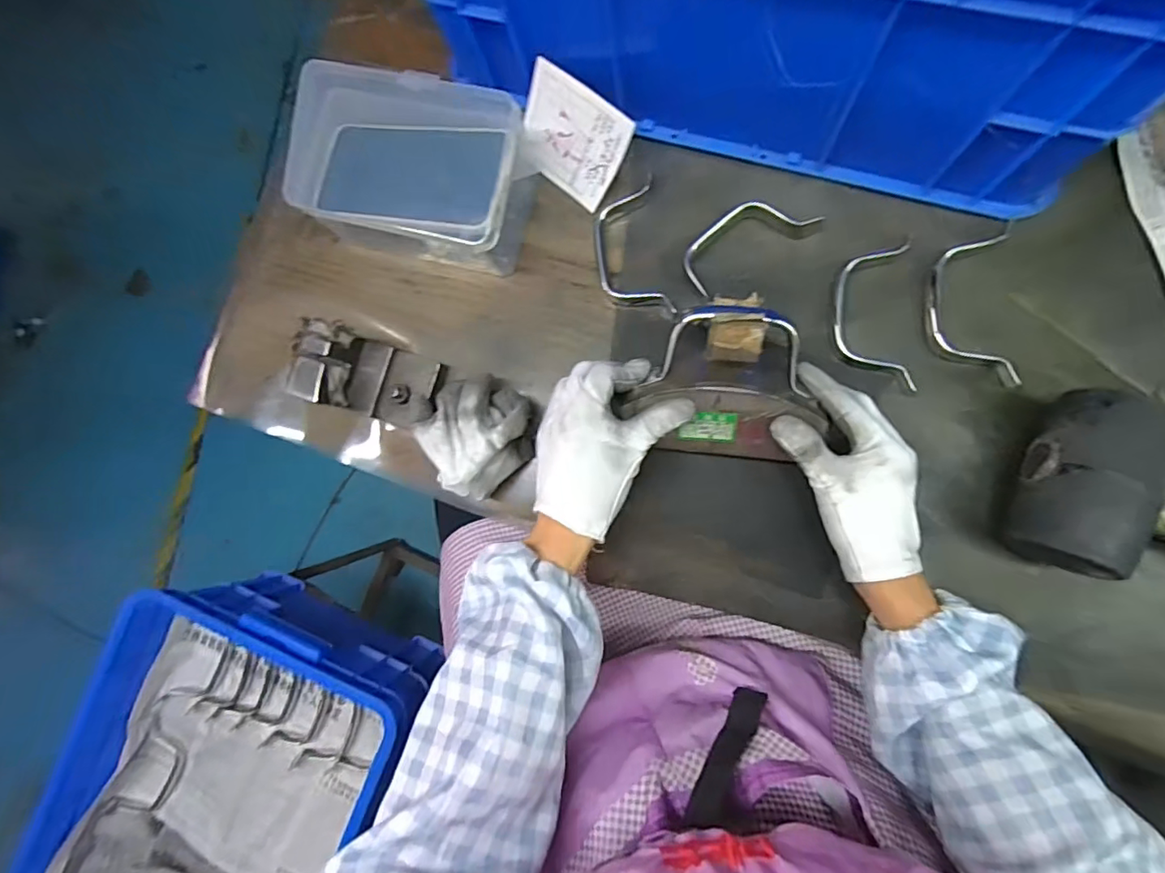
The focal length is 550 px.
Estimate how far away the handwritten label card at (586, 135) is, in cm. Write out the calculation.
Edges: (538, 57), (594, 213)
True size ≈ 13.7 cm
Size in the image = √((594 − 538)² + (213 − 57)²) = 166 px
Distance from the camera = focal length × true size / size in the image = 550 × 13.7 / 166 = 45.4 cm
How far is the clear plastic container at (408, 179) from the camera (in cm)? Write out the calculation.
Edges: (287, 138), (535, 191)
True size ≈ 20.7 cm
Size in the image = √((535 − 287)² + (191 − 138)²) = 254 px
Distance from the camera = focal length × true size / size in the image = 550 × 20.7 / 254 = 44.8 cm
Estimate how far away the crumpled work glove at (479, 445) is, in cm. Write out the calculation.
Edges: (473, 376), (473, 500)
True size ≈ 9.9 cm
Size in the image = 500 − 376 = 124 px
Distance from the camera = focal length × true size / size in the image = 550 × 9.9 / 124 = 43.9 cm
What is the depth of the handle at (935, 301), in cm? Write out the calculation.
Edges: (996, 235), (1009, 388)
True size ≈ 11.5 cm
Size in the image = √((1009 − 996)² + (388 − 235)²) = 154 px
Distance from the camera = focal length × true size / size in the image = 550 × 11.5 / 154 = 41.1 cm
